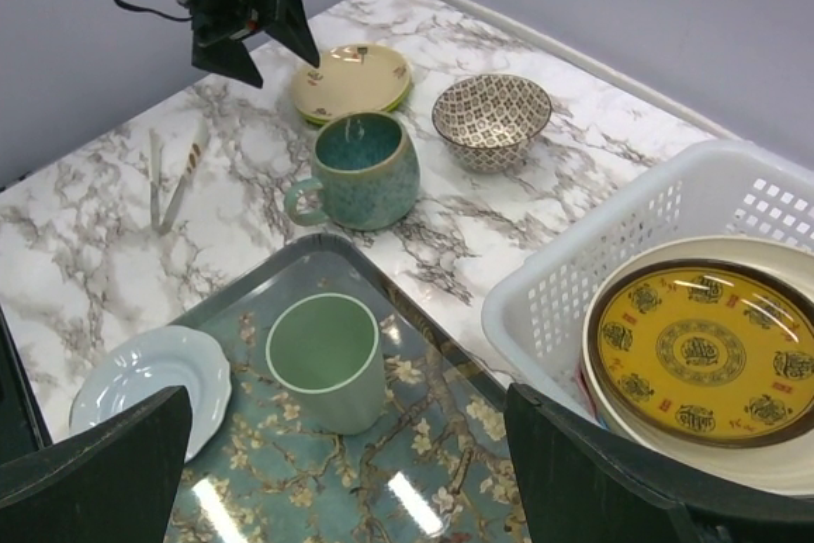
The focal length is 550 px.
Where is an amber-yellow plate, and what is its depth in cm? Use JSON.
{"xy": [703, 349], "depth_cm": 38.3}
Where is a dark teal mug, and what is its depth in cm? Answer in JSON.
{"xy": [378, 175], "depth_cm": 50.2}
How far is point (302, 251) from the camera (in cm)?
56.1
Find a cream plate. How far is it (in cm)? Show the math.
Location: (366, 76)
Edge pixels: (291, 92), (408, 70)
Size in pixels = √((408 - 291)² + (92 - 70)²) = 119 px
Actual size ≈ 15.0 cm
Depth = focal length · actual size / size in pixels = 550 · 15.0 / 119 = 69.3 cm
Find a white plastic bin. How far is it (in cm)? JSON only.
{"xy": [721, 187], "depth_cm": 42.9}
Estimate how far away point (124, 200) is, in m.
0.669
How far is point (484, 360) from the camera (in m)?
0.471
